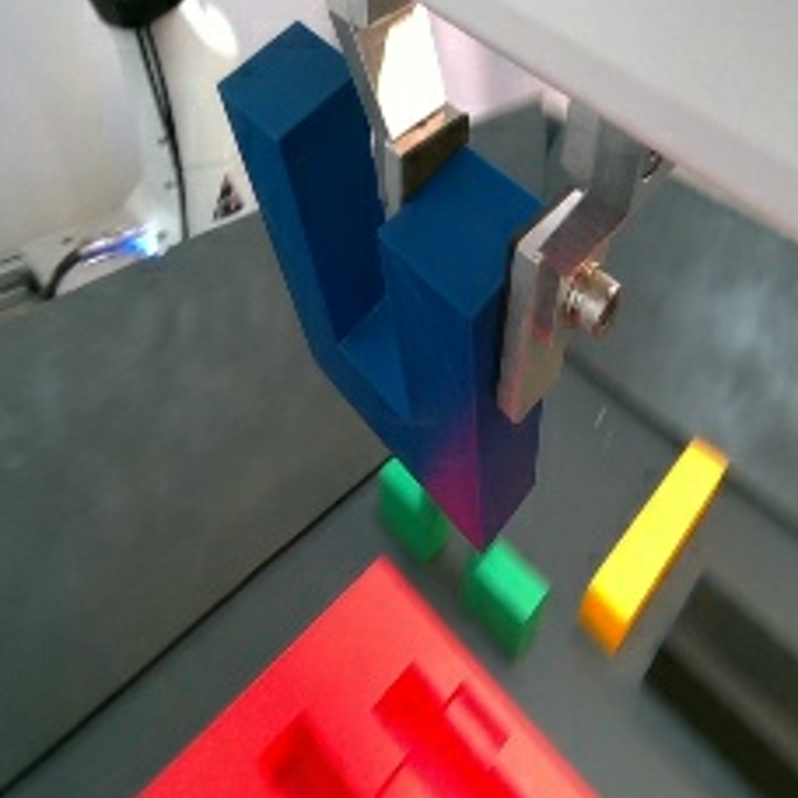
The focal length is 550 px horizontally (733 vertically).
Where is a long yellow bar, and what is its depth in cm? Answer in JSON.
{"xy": [628, 579], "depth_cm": 44.9}
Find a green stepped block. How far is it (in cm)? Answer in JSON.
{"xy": [502, 589], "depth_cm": 42.4}
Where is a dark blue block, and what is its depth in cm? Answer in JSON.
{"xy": [407, 316], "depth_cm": 14.2}
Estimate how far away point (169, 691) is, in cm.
40.1
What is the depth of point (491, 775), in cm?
34.6
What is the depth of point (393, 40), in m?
0.12
